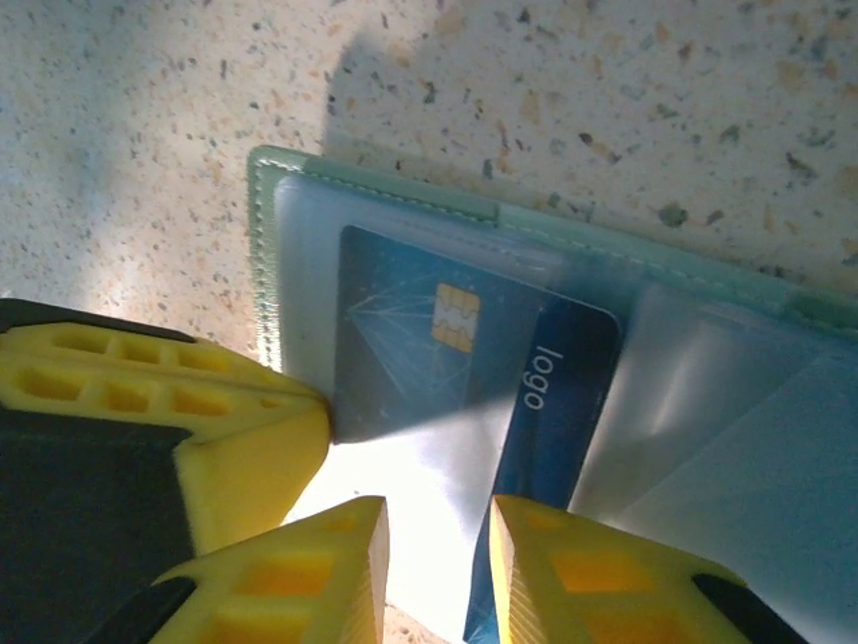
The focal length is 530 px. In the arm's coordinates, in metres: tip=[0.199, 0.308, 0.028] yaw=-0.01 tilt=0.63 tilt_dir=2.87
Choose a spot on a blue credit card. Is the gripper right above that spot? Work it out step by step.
Blue credit card: at (443, 336)
Spot straight below the gripper: (466, 496)
Gap right in the picture ≈ -0.004 m
Gap up in the picture ≈ 0.031 m
Picture right, in the arm's axes = (cos(yaw), sin(yaw)) = (cos(-0.01), sin(-0.01)) = (1.000, -0.010)
Picture up, in the arm's axes = (-sin(yaw), cos(yaw)) = (0.010, 1.000)
Move = gap right · picture right + gap up · picture up = -0.004 · (1.000, -0.010) + 0.031 · (0.010, 1.000) = (-0.004, 0.031) m
New position = tip + move = (0.199, 0.308) + (-0.004, 0.031) = (0.195, 0.339) m
Length of the move = √((-0.004)² + 0.031²) = 0.031 m
Lined up (within 0.02 m)? 0.031 ≥ 0.02, so no
